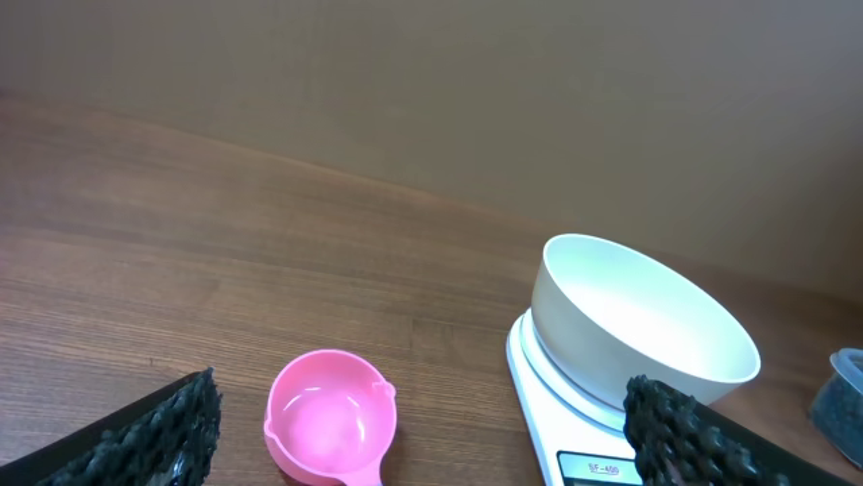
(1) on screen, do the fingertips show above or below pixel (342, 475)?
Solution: above
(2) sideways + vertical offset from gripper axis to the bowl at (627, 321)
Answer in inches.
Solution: 7.0 in to the right, 6.6 in down
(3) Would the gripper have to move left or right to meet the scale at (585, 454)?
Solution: right
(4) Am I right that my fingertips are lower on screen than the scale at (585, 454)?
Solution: no
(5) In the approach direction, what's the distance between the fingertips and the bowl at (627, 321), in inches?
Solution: approx. 10.1 in
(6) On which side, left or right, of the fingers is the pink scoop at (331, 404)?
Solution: left
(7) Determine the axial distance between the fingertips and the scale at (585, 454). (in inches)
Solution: approx. 5.0 in
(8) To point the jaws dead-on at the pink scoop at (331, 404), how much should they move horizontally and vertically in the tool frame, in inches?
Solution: 2.5 in to the left, 5.3 in down
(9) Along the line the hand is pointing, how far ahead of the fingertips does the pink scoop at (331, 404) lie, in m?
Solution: approx. 0.128 m
